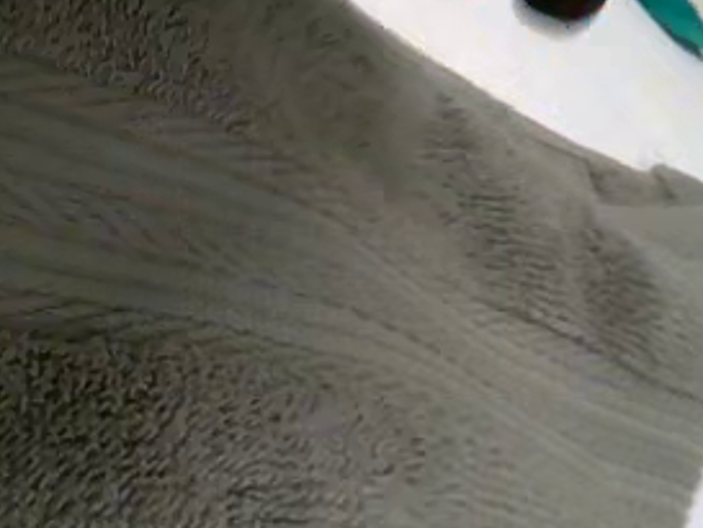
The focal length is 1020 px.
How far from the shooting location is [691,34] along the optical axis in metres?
0.50

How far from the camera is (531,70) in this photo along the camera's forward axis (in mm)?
368

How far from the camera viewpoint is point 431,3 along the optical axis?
340mm

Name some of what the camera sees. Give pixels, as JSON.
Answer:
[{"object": "towel", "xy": [127, 346]}]

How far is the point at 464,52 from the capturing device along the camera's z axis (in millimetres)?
337
